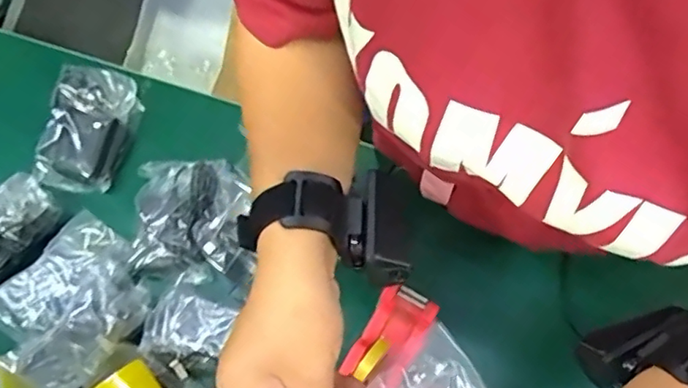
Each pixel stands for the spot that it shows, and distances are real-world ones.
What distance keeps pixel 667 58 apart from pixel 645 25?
0.047ft

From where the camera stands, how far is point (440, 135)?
0.899 ft

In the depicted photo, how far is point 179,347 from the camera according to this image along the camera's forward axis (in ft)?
1.656

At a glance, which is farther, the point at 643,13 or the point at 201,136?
the point at 201,136

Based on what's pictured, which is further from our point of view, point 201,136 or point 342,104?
point 201,136

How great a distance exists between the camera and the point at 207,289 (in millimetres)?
553

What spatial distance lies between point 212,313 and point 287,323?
0.799 ft

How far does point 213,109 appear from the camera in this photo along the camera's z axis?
0.744 m

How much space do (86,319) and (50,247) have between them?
9.1 centimetres

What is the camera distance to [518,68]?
227 millimetres

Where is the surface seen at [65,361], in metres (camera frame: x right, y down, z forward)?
(-0.239, 0.145, 0.492)

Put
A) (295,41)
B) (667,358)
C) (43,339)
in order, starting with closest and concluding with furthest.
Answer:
1. (667,358)
2. (295,41)
3. (43,339)

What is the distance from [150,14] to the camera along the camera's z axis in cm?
107.7

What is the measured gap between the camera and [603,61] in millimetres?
207

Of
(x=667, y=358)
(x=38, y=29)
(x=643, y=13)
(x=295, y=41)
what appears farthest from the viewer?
(x=38, y=29)

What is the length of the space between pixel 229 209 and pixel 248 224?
0.209 metres

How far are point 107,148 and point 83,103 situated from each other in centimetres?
5.4

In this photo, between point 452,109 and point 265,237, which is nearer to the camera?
point 452,109

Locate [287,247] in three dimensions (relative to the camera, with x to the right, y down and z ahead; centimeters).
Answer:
(-3.0, 3.0, 30.7)

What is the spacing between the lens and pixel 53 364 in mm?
490

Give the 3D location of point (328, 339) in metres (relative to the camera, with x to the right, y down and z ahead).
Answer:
(-0.008, 0.076, 0.293)

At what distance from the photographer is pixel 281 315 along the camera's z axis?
0.293m

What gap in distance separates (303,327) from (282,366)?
22 millimetres
